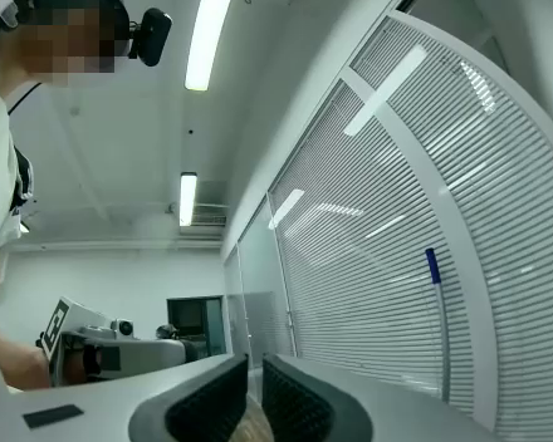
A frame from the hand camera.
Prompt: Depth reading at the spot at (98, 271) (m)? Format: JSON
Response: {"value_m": 2.76}

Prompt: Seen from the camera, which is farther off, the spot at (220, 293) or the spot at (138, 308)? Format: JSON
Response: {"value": "spot at (220, 293)"}

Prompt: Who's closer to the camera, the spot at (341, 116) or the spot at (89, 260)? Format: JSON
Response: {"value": "spot at (341, 116)"}

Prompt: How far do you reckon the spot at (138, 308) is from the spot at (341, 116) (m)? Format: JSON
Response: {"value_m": 4.24}

